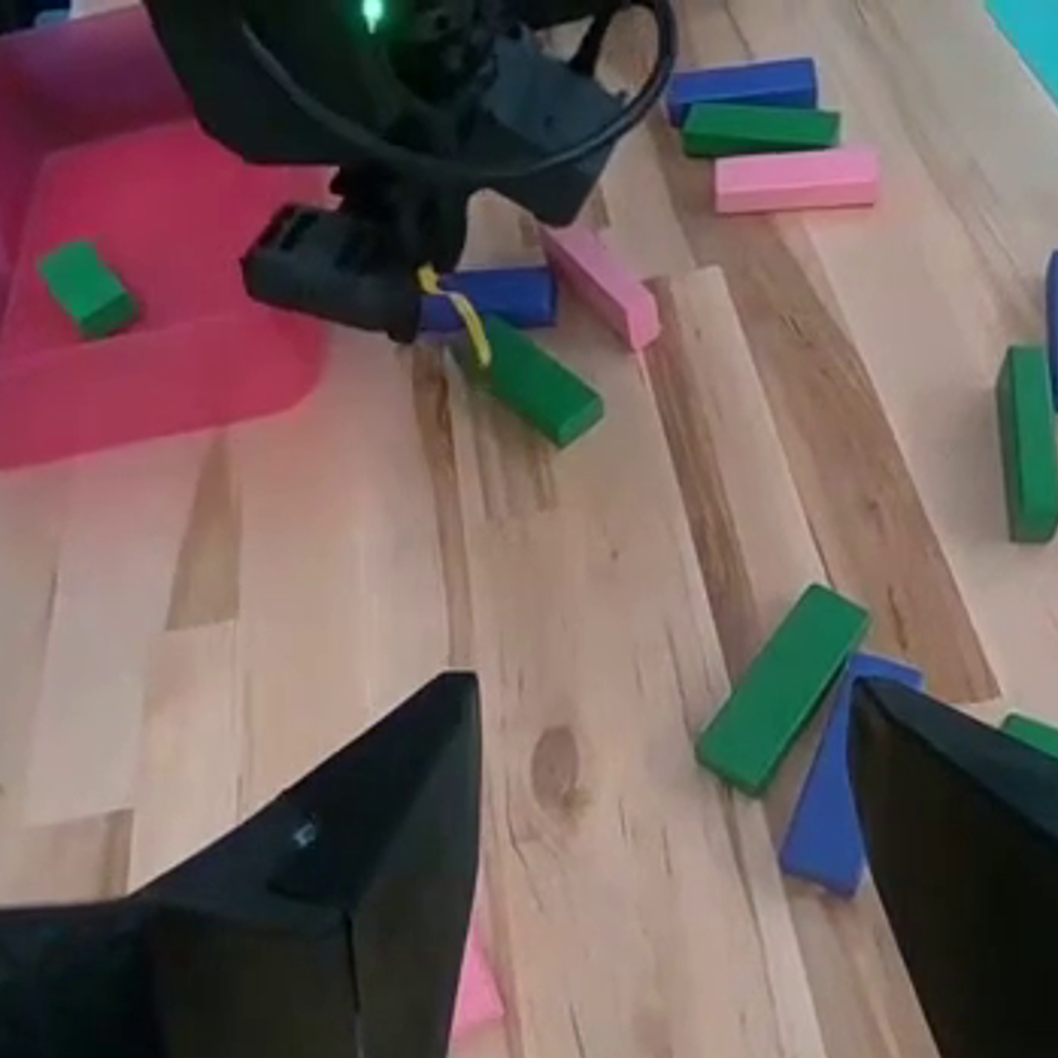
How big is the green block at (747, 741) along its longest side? about 7.6 cm
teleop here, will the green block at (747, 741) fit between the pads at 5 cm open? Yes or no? yes
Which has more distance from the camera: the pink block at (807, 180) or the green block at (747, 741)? the pink block
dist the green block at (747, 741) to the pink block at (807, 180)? about 27.3 cm
